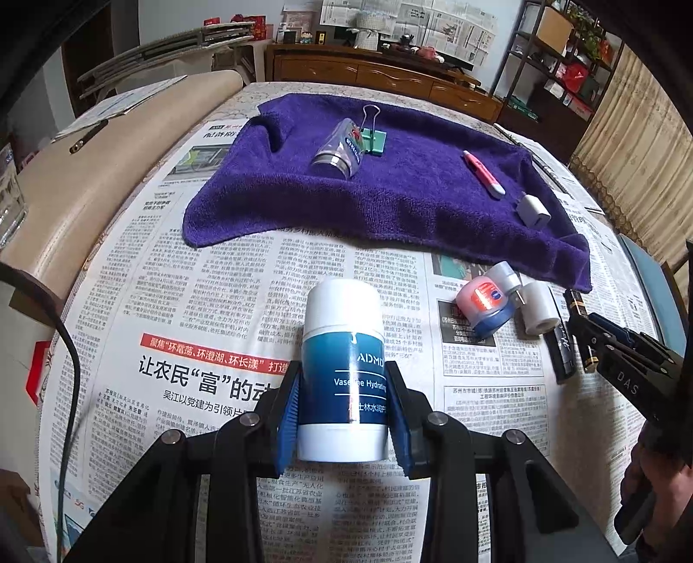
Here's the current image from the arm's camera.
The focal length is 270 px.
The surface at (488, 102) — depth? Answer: Roughly 1.402 meters.
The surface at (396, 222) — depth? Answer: Roughly 0.166 meters.
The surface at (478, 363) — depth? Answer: Roughly 0.145 meters.
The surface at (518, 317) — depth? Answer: Roughly 0.167 meters.
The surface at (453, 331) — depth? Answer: Roughly 0.154 meters.
